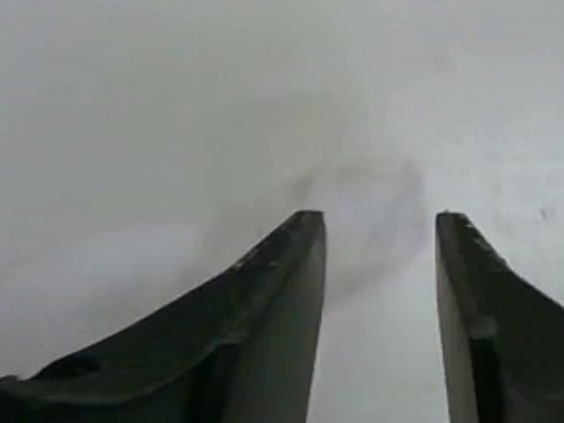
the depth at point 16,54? 28.5 centimetres.
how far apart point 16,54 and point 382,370 17.4 centimetres.
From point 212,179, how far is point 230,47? 4.9 centimetres.
